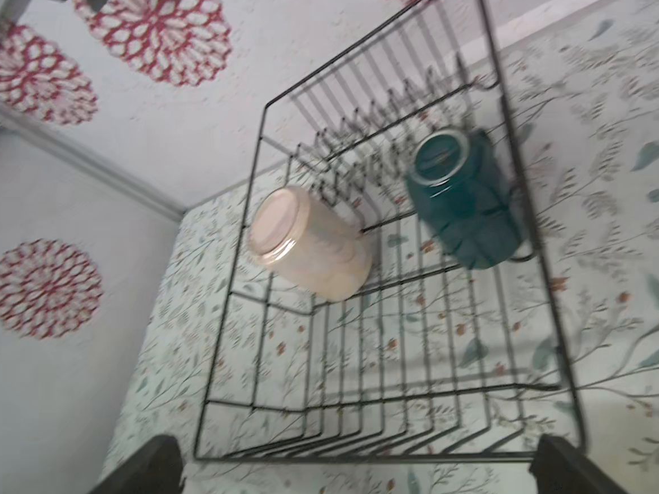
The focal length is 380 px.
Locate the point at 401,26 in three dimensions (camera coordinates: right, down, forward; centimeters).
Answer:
(9.8, -27.7, 49.6)

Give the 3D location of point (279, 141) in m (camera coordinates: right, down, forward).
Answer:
(-0.089, -0.184, 0.716)

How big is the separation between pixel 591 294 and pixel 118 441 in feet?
2.459

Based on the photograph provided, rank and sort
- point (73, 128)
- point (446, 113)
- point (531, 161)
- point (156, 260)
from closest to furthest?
point (531, 161) → point (446, 113) → point (73, 128) → point (156, 260)

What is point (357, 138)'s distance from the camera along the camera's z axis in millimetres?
590

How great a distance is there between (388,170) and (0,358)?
69.3 centimetres

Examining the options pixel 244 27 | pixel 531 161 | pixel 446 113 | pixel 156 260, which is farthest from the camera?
pixel 156 260

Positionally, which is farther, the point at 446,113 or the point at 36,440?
the point at 36,440

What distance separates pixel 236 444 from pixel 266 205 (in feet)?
0.984

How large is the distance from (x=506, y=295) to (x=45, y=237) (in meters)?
0.807

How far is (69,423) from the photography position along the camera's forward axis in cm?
72.1

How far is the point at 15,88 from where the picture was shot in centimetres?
69.1

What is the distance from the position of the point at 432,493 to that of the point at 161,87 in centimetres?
66.1

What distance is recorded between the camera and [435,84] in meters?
0.521

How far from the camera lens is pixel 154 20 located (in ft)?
1.799

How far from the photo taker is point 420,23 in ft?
1.602

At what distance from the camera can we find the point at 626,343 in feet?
0.889

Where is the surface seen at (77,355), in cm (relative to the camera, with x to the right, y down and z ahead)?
(-46.7, 19.0, 75.4)

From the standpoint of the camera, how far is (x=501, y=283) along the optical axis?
35.4 cm

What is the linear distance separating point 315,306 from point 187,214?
0.515 metres

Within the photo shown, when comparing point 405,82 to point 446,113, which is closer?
point 446,113

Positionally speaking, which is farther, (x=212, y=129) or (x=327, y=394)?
(x=212, y=129)

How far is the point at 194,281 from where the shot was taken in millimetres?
743
